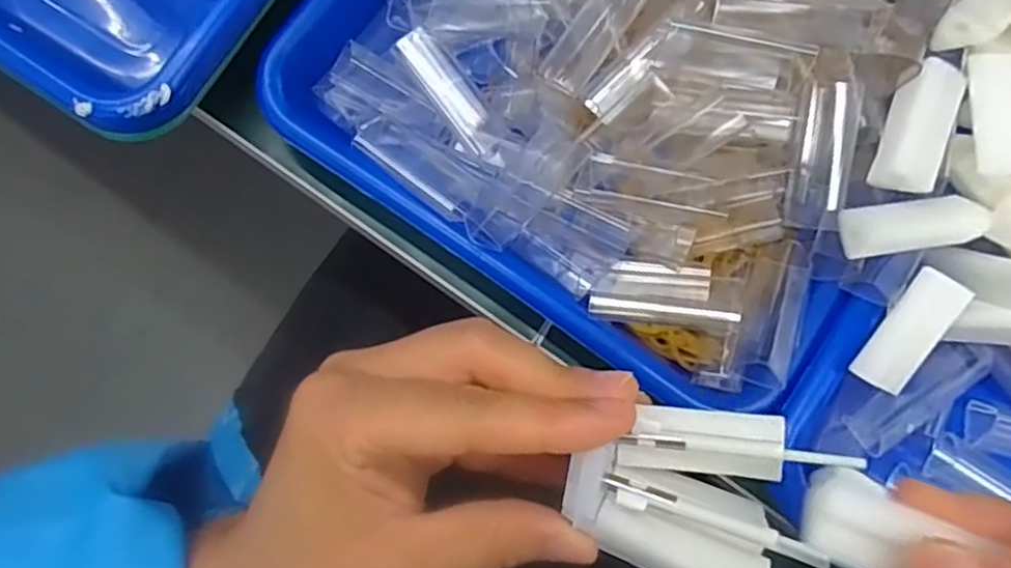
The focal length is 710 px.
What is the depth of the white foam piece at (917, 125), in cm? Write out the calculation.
Opposite edges: (940, 58), (897, 192)
Physical size ~ 5.0 cm
Apparent size = sqrt((940 - 897)**2 + (192 - 58)**2) = 141 px
Depth = focal length * physical size / apparent size = 710 * 5.0 / 141 = 25.2 cm
